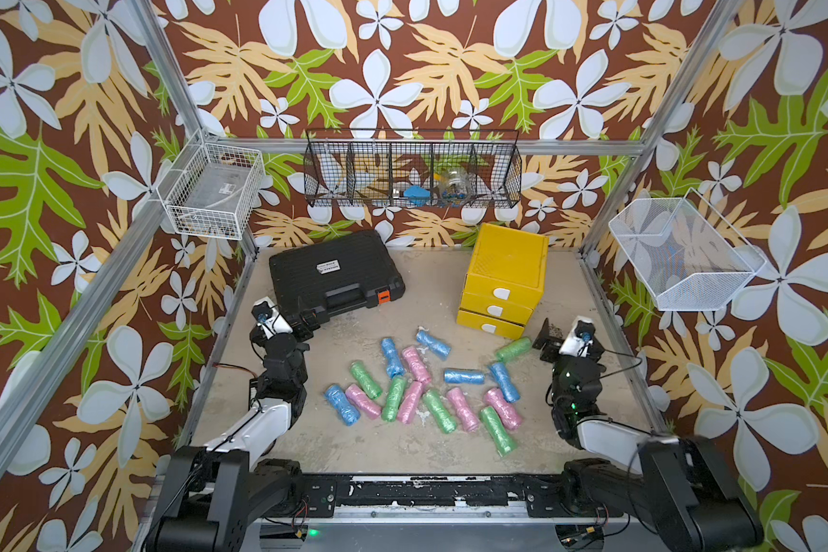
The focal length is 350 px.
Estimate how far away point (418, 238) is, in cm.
124.1
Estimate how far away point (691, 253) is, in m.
0.816
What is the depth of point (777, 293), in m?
0.621
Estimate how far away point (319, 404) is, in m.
0.888
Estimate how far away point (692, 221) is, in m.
0.816
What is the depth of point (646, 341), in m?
0.975
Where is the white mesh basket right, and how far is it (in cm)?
(686, 255), 83.0 cm
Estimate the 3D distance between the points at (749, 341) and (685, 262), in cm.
23.1
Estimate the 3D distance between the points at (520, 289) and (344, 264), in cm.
53.0
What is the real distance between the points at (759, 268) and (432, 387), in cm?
71.0
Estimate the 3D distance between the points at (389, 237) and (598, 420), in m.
0.838
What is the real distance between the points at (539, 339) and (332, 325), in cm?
57.3
